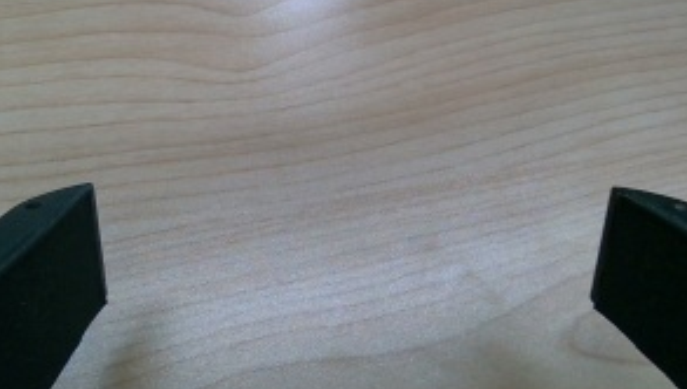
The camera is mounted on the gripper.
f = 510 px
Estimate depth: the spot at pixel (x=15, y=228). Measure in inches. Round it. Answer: About 3in.
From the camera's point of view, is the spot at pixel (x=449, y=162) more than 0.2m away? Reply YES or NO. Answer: NO.
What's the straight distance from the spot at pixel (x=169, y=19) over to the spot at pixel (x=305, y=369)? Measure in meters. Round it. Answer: About 0.11m.
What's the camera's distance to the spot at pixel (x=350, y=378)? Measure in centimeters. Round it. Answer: About 10cm.
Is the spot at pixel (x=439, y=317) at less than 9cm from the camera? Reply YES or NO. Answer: NO.
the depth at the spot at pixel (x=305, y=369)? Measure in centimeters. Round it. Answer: About 10cm.
